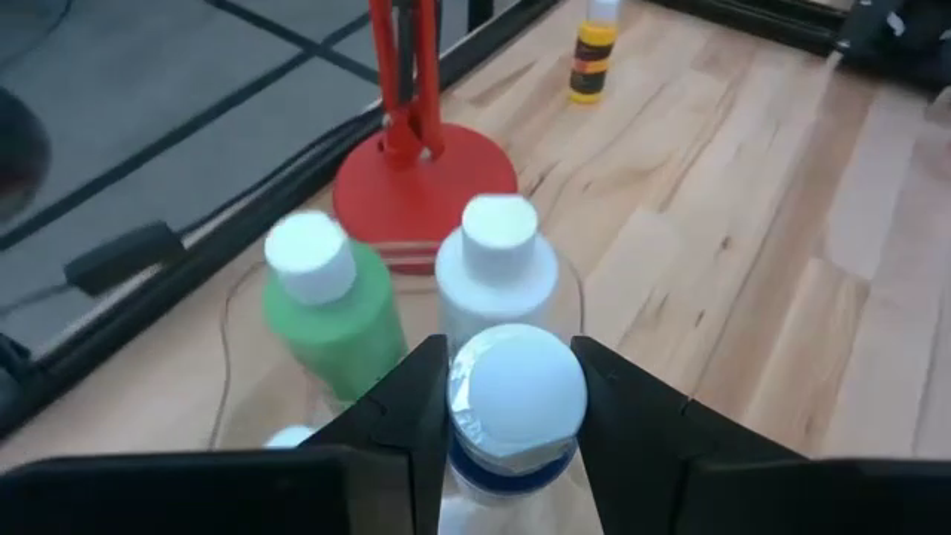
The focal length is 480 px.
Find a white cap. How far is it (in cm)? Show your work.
Position in the image: (308, 253)
Edge pixels: (286, 217), (338, 298)
Span in pixels = sqrt((338 - 286)^2 + (298 - 217)^2) = 96 px
True span: about 3.4 cm
Distance from the camera = focal length * true span / span in pixels = 480 * 3.4 / 96 = 17.0 cm
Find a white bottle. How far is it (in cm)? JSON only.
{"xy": [497, 260], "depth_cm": 17.0}
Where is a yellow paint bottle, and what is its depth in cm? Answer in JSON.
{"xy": [599, 28], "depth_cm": 41.9}
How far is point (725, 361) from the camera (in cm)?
31.9
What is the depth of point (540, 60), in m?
0.523
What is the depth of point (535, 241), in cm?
18.3
